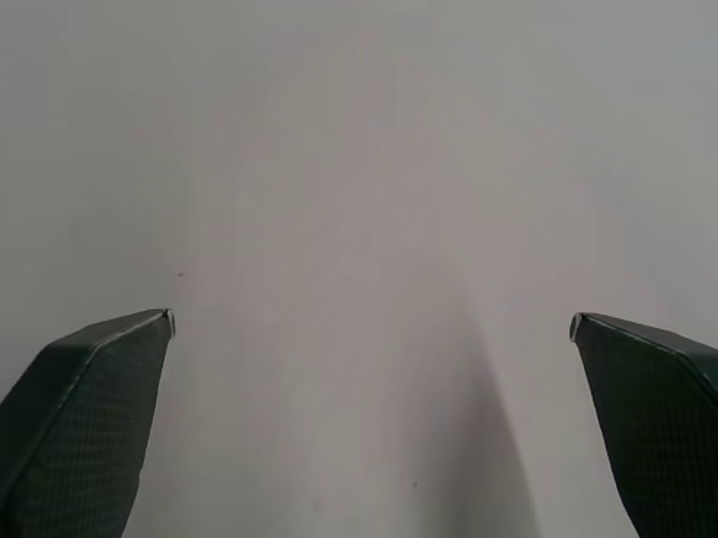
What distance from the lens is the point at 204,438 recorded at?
4.09 inches

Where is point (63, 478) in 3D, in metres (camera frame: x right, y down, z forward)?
(-0.032, 0.023, 0.060)

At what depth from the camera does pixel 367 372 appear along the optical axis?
120mm

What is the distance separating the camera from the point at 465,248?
0.462 ft

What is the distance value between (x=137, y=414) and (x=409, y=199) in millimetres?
88

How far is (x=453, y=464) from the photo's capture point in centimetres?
11.3

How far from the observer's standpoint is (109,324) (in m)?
0.084

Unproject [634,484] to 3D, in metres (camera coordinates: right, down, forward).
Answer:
(0.039, 0.030, 0.080)

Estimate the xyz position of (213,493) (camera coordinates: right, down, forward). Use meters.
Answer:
(-0.026, 0.040, 0.099)

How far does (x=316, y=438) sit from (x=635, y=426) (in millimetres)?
57

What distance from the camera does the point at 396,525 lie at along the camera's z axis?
4.09 inches

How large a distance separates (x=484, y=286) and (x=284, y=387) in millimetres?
54

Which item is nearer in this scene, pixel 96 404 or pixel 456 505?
pixel 96 404

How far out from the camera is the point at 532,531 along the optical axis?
10.8 cm

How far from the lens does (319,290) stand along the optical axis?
0.126 m

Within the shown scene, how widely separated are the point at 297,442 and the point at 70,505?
52mm

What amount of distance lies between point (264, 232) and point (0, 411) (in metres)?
0.077

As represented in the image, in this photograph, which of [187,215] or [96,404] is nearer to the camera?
[96,404]

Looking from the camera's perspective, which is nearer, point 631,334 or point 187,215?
point 631,334

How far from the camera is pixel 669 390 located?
72 mm

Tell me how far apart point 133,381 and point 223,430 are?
0.030 m
